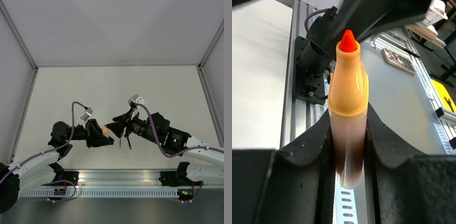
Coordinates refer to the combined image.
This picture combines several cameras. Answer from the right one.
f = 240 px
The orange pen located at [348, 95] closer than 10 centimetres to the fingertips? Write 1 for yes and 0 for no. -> 1
